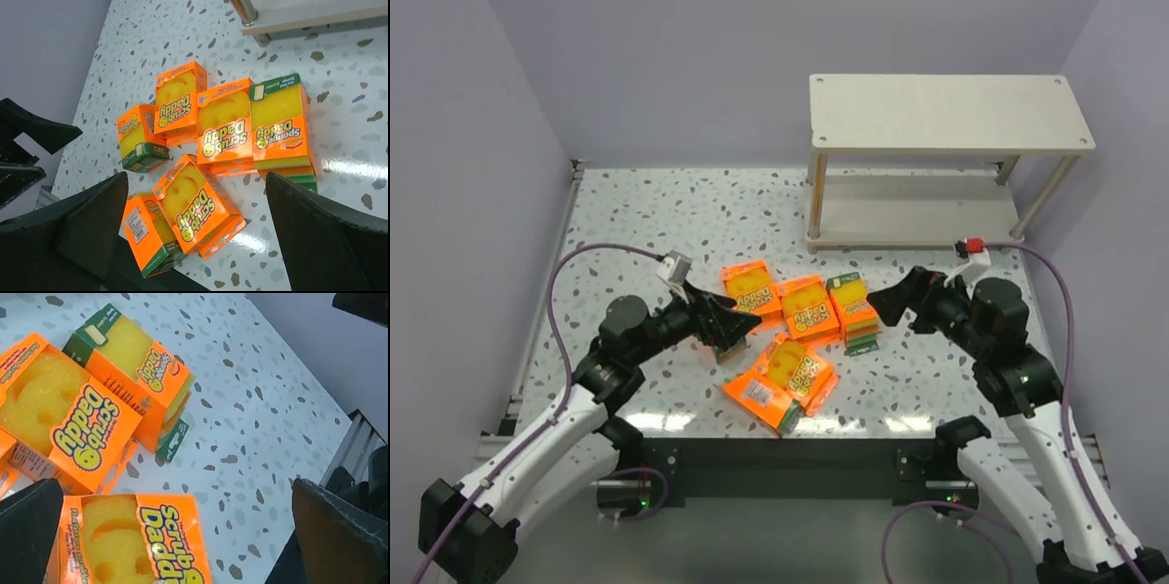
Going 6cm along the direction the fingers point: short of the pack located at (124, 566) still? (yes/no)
no
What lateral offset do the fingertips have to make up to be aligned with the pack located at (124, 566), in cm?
left by 4.9cm
